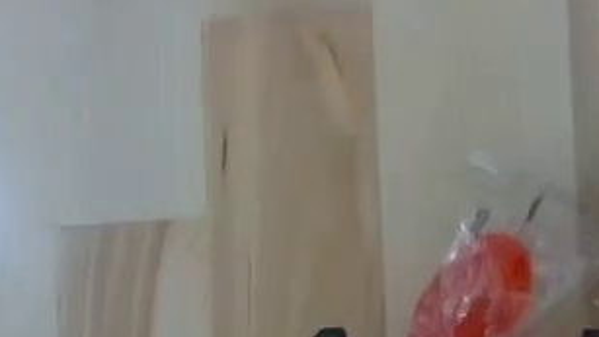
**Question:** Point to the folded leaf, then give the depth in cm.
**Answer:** Not found

